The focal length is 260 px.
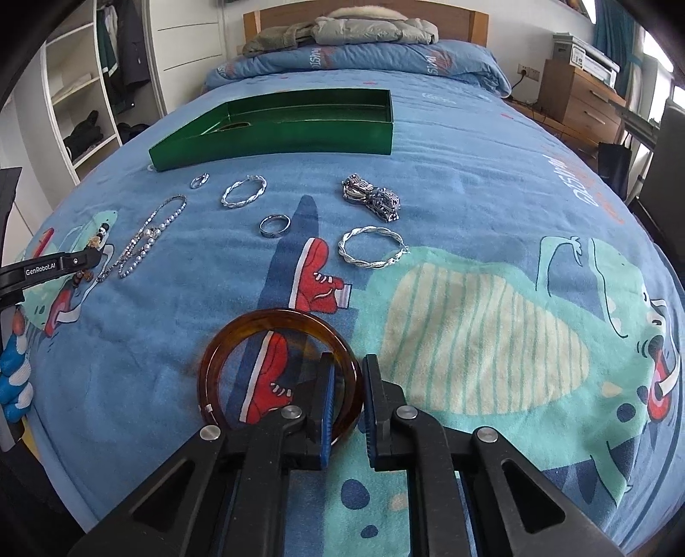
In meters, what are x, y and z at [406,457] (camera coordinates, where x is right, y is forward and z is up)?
(0.017, 0.064, -0.047)

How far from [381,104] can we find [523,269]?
0.36 meters

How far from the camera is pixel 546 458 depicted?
81mm

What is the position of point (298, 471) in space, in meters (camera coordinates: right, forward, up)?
(-0.021, 0.090, -0.075)

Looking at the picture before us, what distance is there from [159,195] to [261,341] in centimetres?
22.3

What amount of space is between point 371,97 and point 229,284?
1.267 feet

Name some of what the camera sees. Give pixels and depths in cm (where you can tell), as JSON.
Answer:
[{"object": "plain ring", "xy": [275, 225]}, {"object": "bunched silver chain", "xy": [373, 199]}, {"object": "bed", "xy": [450, 142], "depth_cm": 26.5}, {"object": "amber bangle", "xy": [240, 339]}, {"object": "small ring", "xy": [199, 181]}]

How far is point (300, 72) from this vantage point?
2.843ft

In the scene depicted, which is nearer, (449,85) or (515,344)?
(515,344)

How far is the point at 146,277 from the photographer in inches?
5.93

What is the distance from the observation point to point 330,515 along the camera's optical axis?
7.9cm

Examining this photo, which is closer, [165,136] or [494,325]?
[494,325]

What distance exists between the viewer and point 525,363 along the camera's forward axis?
0.11 metres

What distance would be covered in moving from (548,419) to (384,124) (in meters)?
0.25

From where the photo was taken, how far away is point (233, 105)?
359 millimetres

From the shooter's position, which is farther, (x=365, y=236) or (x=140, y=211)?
(x=140, y=211)

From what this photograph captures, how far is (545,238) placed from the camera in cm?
15.7

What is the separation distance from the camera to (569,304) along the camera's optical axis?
0.415 feet
